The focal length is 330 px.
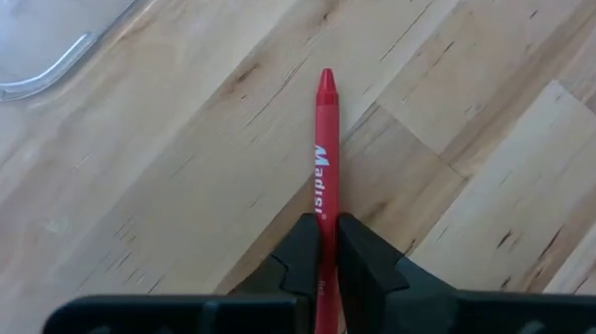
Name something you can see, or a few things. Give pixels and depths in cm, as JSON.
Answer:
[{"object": "red crayon", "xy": [326, 151], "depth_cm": 9.1}]

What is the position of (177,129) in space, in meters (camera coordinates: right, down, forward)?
(-0.035, -0.011, 0.095)

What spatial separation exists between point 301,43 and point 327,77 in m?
0.01

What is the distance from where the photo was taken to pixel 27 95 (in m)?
0.09

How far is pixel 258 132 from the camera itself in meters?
0.10

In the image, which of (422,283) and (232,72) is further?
(232,72)

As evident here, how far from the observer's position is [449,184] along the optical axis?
0.10 metres

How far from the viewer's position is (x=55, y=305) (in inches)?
3.67

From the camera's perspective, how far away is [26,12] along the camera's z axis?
0.310 ft

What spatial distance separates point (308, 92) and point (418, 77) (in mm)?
33

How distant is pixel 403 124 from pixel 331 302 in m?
0.06

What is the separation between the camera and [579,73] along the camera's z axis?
3.79 inches

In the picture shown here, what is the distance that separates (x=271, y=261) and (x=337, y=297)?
0.106 feet

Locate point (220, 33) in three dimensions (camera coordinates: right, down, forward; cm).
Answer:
(-2.2, -3.9, 9.5)

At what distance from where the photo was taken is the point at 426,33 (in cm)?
9.6

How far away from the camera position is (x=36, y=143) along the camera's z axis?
0.09 meters
